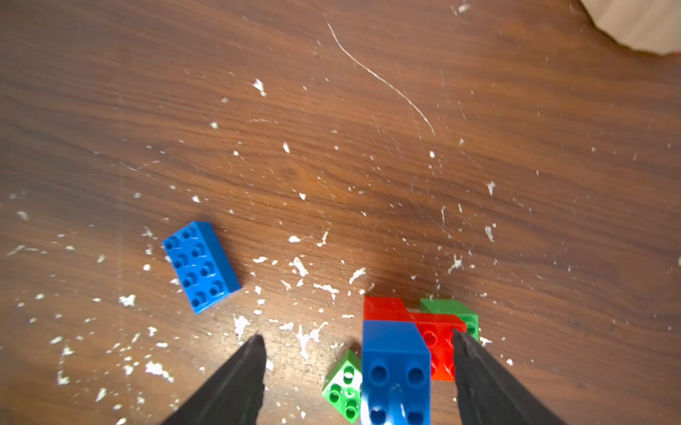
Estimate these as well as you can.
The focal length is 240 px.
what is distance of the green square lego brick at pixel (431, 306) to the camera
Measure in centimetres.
18.4 centimetres
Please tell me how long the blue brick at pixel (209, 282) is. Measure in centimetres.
6.3 centimetres
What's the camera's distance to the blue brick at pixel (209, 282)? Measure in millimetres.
191 millimetres
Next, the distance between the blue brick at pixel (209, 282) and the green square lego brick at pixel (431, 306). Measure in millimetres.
177 millimetres
